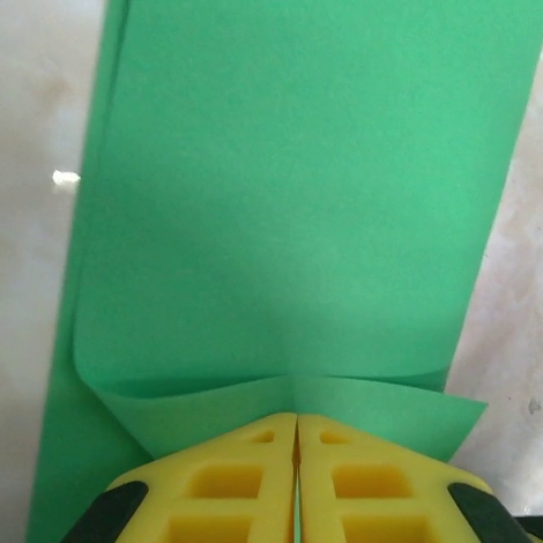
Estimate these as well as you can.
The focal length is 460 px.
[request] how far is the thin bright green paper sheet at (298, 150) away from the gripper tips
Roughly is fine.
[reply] 6 centimeters
